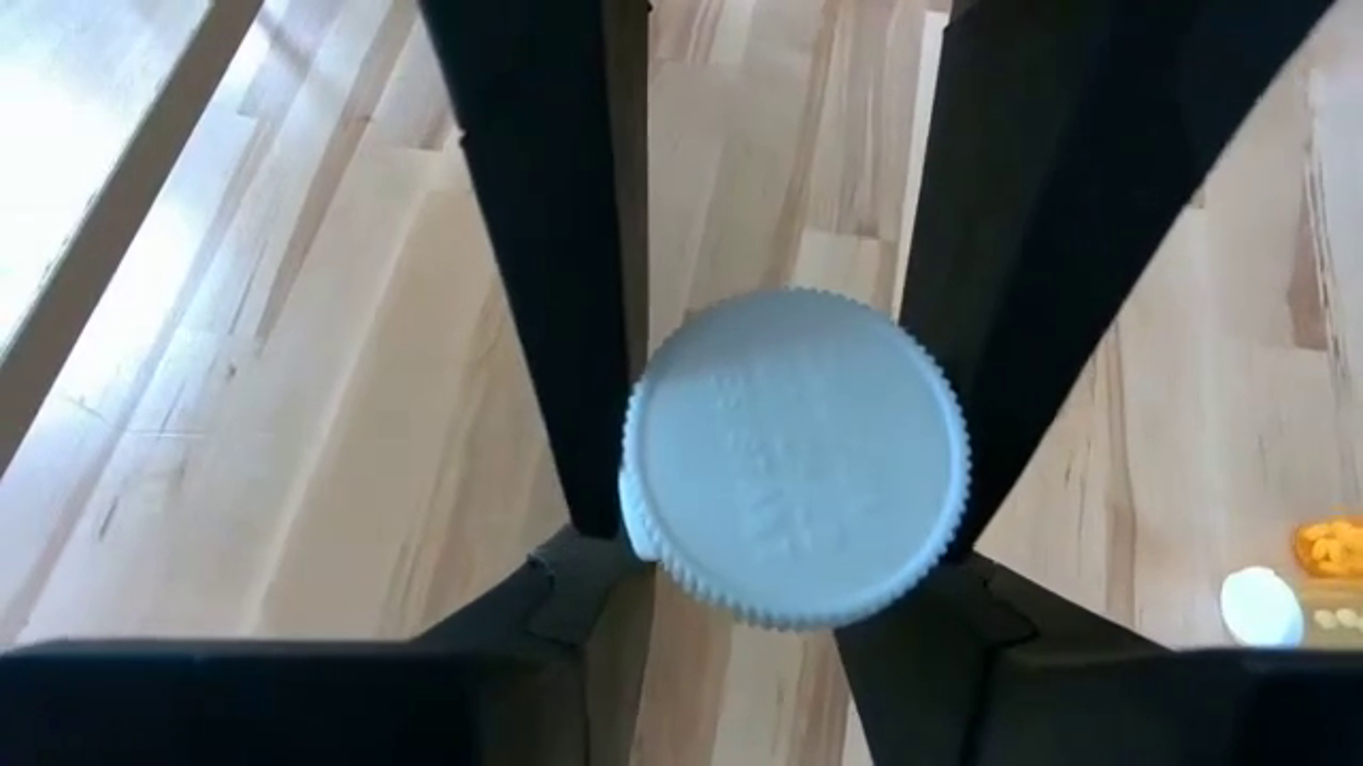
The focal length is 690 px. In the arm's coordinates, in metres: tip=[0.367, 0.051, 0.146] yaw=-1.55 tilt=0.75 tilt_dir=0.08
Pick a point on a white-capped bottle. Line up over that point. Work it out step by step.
White-capped bottle: at (795, 458)
Going straight down, the gripper lands at: (750, 509)
Error right in the image ≈ 0.002 m
Error up in the image ≈ -0.007 m (measured in the arm's xy plane; from this camera angle, the point appears above the landing spot)
Image right, in the arm's axes = (cos(yaw), sin(yaw)) = (cos(-1.55), sin(-1.55)) = (0.021, -1.000)
Image up, in the arm's axes = (-sin(yaw), cos(yaw)) = (1.000, 0.021)
Move = error right × image right + error up × image up = 0.002 × (0.021, -1.000) + (-0.007) × (1.000, 0.021) = (-0.007, -0.002) m
Goal = tip + move = (0.367, 0.051) + (-0.007, -0.002) = (0.360, 0.049) m
Length of the move = √((-0.007)² + (-0.002)²) = 0.007 m
Already lined up (within 0.02 m)? 0.007 < 0.02, so yes
